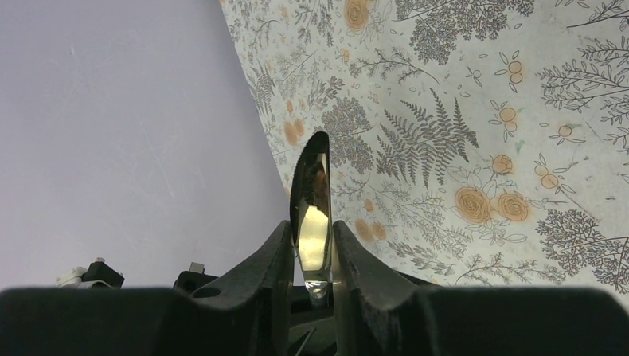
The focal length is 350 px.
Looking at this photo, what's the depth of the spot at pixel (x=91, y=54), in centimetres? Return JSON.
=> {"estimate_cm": 62.6}
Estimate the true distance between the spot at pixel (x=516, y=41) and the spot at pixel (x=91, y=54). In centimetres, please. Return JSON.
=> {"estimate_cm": 67.9}
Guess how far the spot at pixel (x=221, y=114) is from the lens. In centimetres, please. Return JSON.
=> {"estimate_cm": 73.4}
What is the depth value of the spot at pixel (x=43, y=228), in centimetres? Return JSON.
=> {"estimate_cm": 58.6}
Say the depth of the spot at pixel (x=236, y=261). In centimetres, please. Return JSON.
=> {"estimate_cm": 74.3}
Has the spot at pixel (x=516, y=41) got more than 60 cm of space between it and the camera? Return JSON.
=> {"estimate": false}
